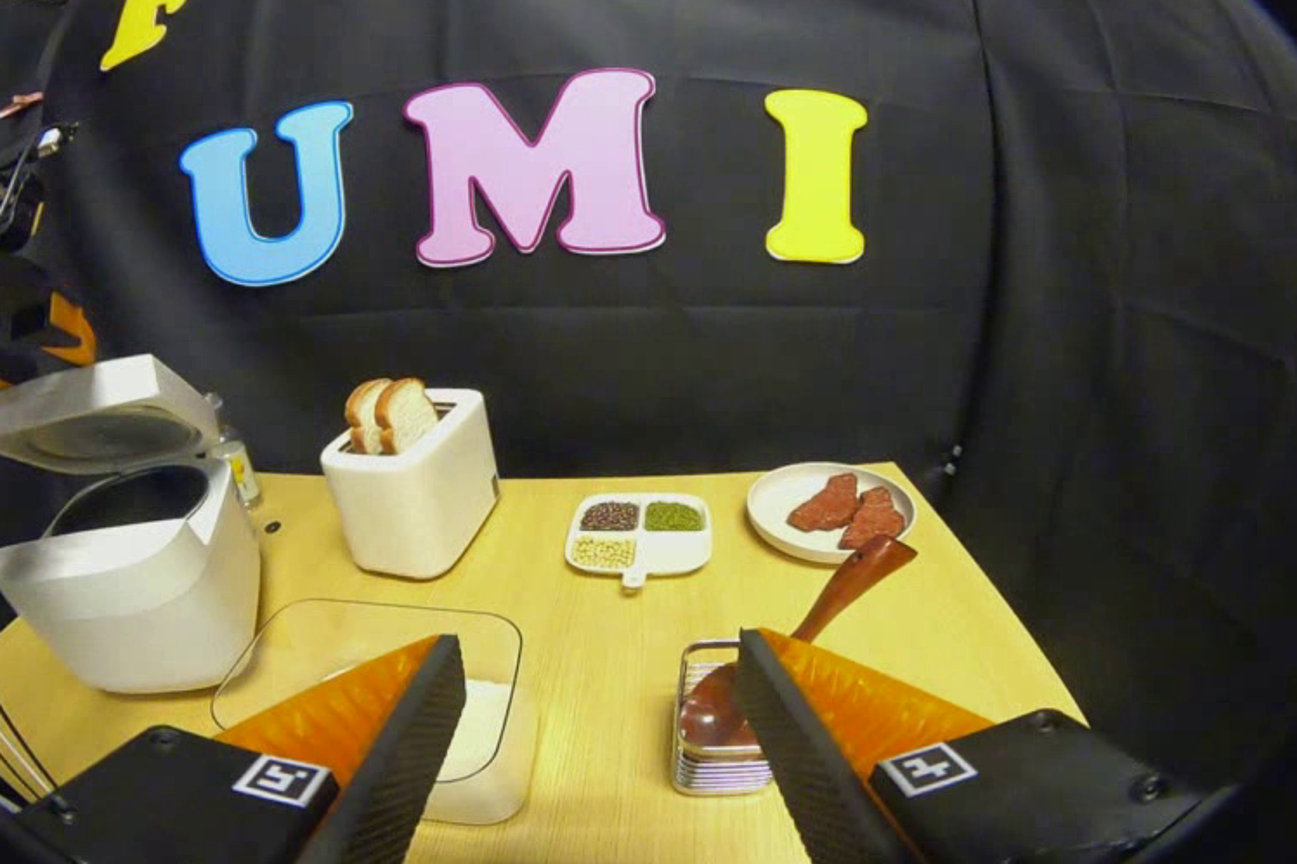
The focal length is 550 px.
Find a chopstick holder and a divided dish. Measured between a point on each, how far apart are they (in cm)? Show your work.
Chopstick holder: at (708, 757), depth ≈ 25.8 cm
Divided dish: at (640, 535), depth ≈ 60.1 cm
Offset in the image plane ≈ 7.1 cm
Depth offset = 60.1 − 25.8 = 34.3 cm
Straight-line distance = √(offset in the image plane² + depth offset²) = √(7.1² + 34.3²) = 35.0 cm
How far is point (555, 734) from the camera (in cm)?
34.4
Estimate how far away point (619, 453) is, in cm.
87.0
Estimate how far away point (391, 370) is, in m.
0.811
